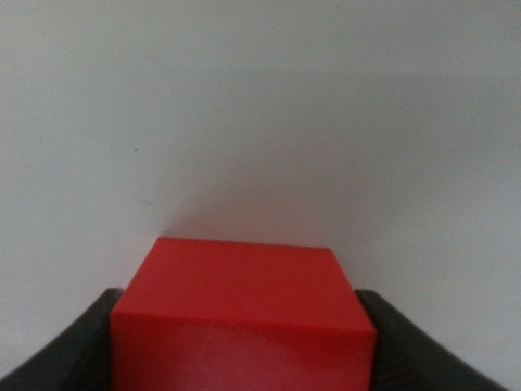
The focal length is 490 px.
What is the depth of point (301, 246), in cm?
14.3
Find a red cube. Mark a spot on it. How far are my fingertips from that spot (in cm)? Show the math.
Where the fingertips would meet: at (235, 325), depth ≈ 11.9 cm
Red cube: at (241, 318), depth ≈ 9.7 cm
Ahead = object depth − fingertip depth = 9.7 − 11.9 = -2.2 cm
Right of the fingertips ≈ 0.0 cm
Down from the fingertips ≈ -0.7 cm
Total distance = √(ahead² + right² + down²) = √((-2.2)² + 0.0² + (-0.7)²) = 2.3 cm
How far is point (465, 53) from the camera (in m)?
0.128
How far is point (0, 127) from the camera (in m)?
0.140
